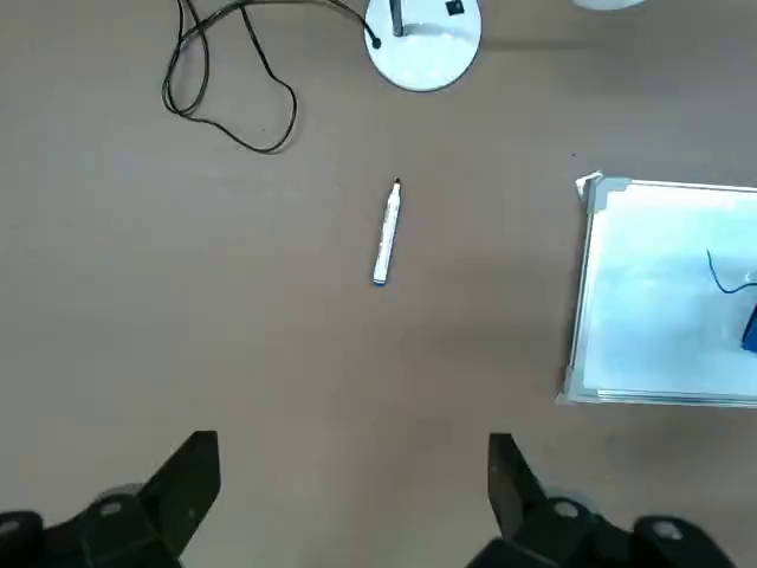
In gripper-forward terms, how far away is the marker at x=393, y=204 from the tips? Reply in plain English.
Ignoring sideways offset, the marker at x=393, y=204 is ahead of the fingertips along the gripper's axis by 43.5 centimetres.
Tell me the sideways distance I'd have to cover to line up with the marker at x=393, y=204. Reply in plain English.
Measured sideways from the fingers, the position of the marker at x=393, y=204 is 1.7 centimetres right.
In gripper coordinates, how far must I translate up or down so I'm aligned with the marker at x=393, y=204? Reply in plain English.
The gripper's vertical error to the marker at x=393, y=204, expressed in its own frame, is 10.4 centimetres up.
